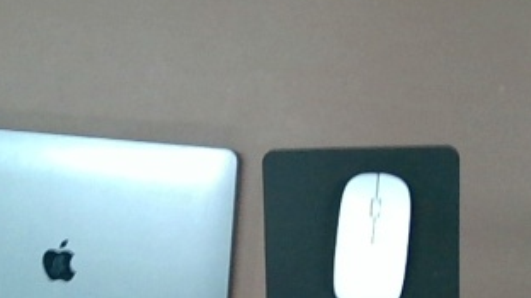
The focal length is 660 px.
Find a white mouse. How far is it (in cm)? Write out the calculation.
Position in the image: (376, 201)
Opposite edges: (336, 238), (407, 245)
Size in the image = √((407 − 336)² + (245 − 238)²) = 71 px
Real size ≈ 5.8 cm
Distance = focal length × real size ÷ size in the image = 660 × 5.8 ÷ 71 = 53.9 cm
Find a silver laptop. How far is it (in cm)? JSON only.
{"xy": [62, 254], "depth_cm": 57.4}
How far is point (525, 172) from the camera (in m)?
0.544
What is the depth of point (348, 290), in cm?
54.7
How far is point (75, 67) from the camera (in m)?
0.566
